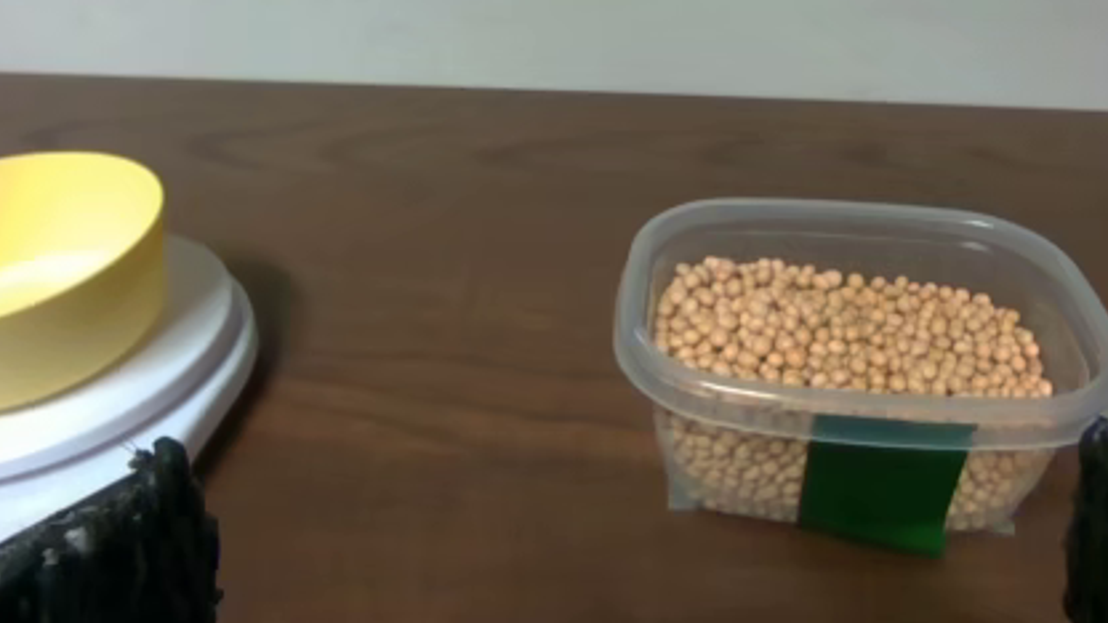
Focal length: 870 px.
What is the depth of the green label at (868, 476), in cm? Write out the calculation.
Real size ≈ 4.6 cm
Edges: (808, 465), (955, 492)
Size in the image = √((955 - 808)² + (492 - 465)²) = 149 px
Depth = focal length · real size / size in the image = 870 · 4.6 / 149 = 26.9 cm
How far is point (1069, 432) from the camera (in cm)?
24.9
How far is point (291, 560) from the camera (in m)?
0.29
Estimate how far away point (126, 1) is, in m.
0.62
